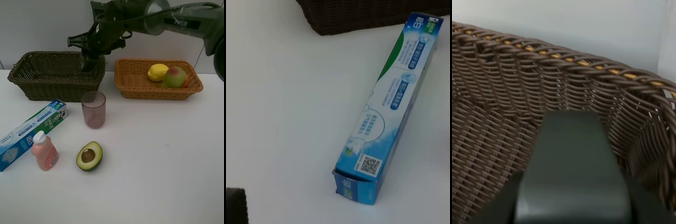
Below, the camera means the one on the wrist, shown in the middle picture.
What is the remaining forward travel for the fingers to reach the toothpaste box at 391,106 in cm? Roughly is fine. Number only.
22
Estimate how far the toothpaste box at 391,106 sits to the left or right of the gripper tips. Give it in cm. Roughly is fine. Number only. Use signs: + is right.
+4
